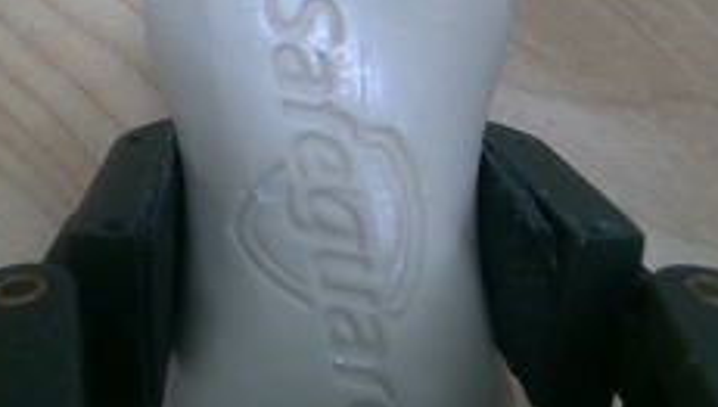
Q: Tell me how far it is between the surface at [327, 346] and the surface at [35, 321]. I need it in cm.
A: I get 2.8 cm.
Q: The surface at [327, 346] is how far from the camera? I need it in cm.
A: About 6.9 cm from the camera.
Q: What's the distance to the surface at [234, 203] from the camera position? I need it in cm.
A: Around 6.9 cm.
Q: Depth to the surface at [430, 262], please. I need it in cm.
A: Approximately 7.2 cm.
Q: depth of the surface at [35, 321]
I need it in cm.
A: About 5.9 cm.
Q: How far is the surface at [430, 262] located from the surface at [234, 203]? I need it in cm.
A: I'd say 2.1 cm.
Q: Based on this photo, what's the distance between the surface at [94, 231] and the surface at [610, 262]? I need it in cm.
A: It comes to 5.1 cm.
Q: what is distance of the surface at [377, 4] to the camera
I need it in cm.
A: It's roughly 7.0 cm from the lens.
